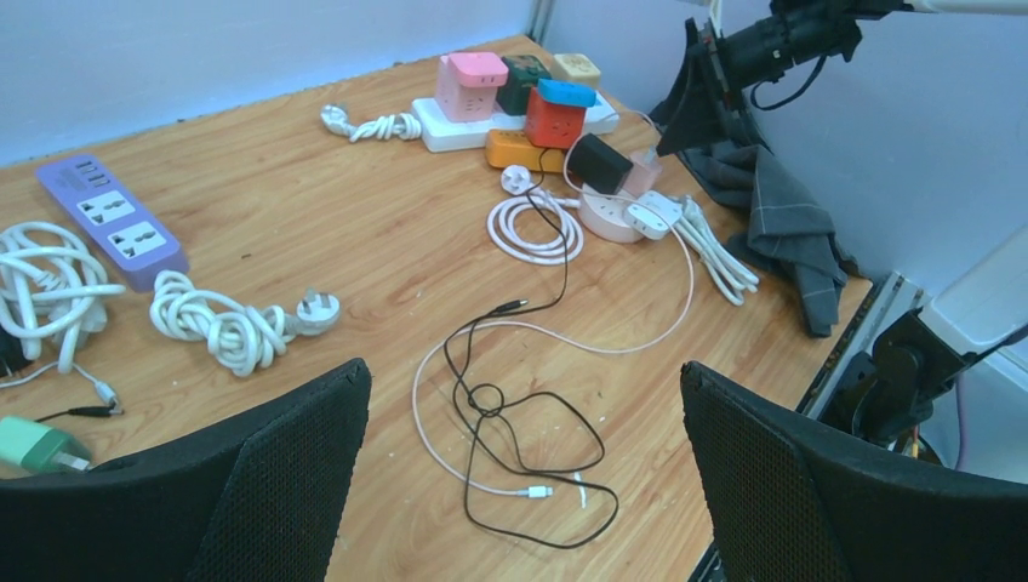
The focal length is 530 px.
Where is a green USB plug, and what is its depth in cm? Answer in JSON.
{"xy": [40, 449], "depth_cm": 33.2}
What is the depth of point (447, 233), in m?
0.593
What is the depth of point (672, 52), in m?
0.836
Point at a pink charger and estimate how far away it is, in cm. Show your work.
Pixel: (473, 72)
Opposite edges: (471, 52), (471, 120)
Apparent size = 120 − 52 = 68 px
Real size ≈ 8.0 cm
Depth = focal length × real size / apparent size = 530 × 8.0 / 68 = 62.4 cm
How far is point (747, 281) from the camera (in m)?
0.618
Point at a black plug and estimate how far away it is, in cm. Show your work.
Pixel: (598, 164)
Opposite edges: (573, 147), (624, 183)
Apparent size = √((624 − 573)² + (183 − 147)²) = 62 px
Real size ≈ 7.6 cm
Depth = focal length × real size / apparent size = 530 × 7.6 / 62 = 65.0 cm
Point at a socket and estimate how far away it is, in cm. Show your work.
Pixel: (108, 212)
Opposite edges: (91, 238), (136, 198)
Apparent size = √((136 − 91)² + (238 − 198)²) = 60 px
Real size ≈ 5.2 cm
Depth = focal length × real size / apparent size = 530 × 5.2 / 60 = 45.9 cm
